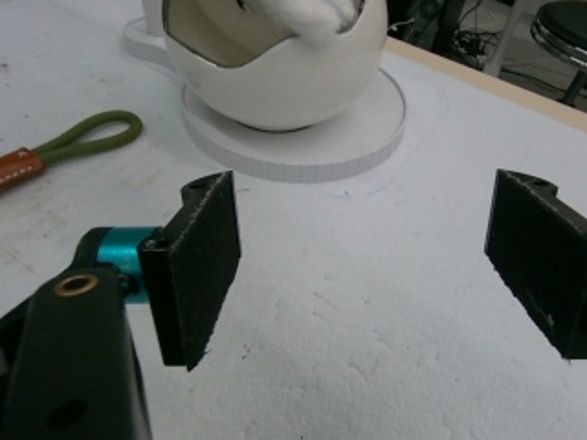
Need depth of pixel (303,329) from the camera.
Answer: 7.4 inches
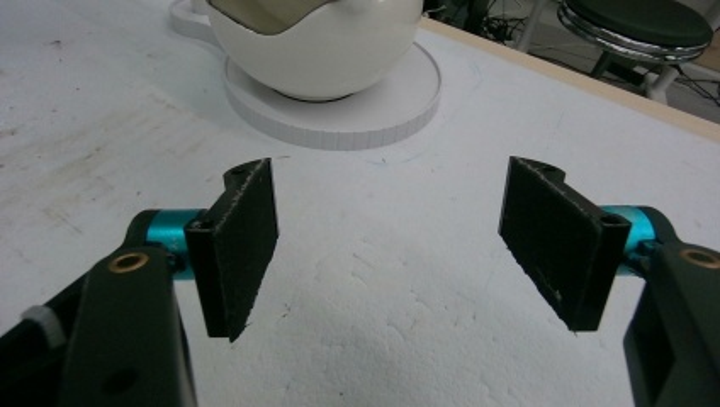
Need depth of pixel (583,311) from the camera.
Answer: 3.2 inches
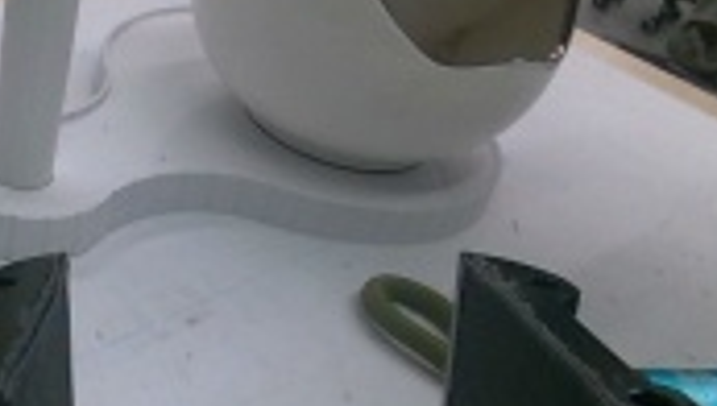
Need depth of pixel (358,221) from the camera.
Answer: 12.6 inches
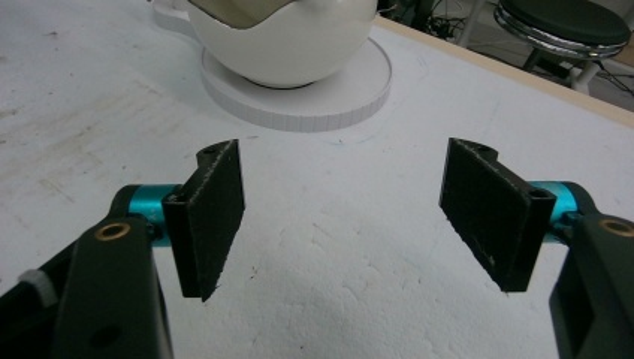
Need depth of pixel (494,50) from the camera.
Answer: 71.2 inches
